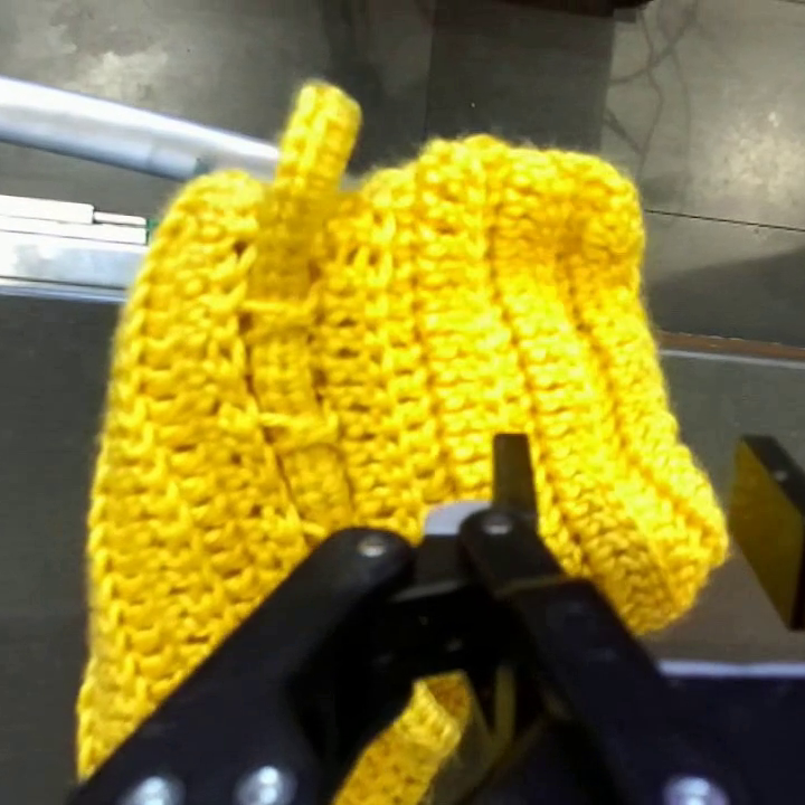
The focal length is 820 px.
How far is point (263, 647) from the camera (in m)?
0.096
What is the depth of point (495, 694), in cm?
10.7
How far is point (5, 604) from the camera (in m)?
0.241
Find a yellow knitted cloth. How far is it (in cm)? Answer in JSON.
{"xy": [389, 320], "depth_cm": 19.7}
